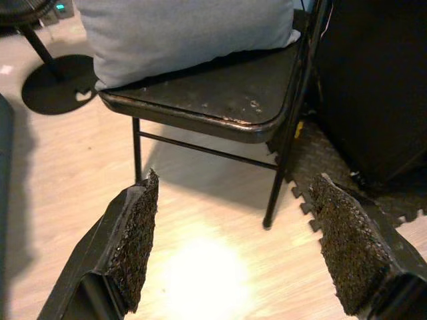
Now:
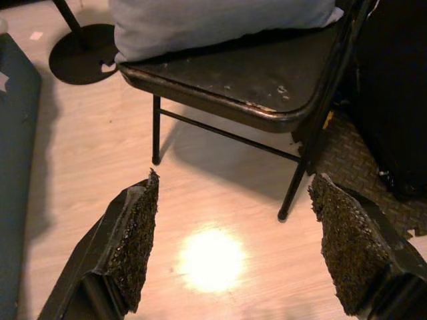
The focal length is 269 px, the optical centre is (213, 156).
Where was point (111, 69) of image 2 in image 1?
[87, 97]
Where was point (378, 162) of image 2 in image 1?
[349, 164]
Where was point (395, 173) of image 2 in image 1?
[365, 172]
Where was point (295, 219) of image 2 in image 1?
[278, 225]
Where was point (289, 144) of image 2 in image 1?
[266, 155]
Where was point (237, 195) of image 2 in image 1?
[221, 209]
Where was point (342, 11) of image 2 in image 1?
[299, 33]
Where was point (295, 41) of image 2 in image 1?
[261, 60]
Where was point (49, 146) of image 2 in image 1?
[26, 178]
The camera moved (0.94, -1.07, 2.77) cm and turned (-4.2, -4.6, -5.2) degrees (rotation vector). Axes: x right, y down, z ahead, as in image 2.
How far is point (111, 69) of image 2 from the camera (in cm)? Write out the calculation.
In image 1: (87, 97)
Lens distortion: small
With the camera's turn undone = (87, 97) rotated by (4.2, 4.6, 5.2) degrees = (117, 68)
Shift in x = 117 - 111 = 6 px, too small to triangulate
Estimated depth: about 100.6 cm
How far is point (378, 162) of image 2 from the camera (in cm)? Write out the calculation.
In image 1: (349, 164)
Lens distortion: small
With the camera's turn undone = (349, 164) rotated by (4.2, 4.6, 5.2) degrees = (377, 158)
Shift in y = 158 - 162 = -4 px, too small to triangulate
Estimated depth: about 74.6 cm
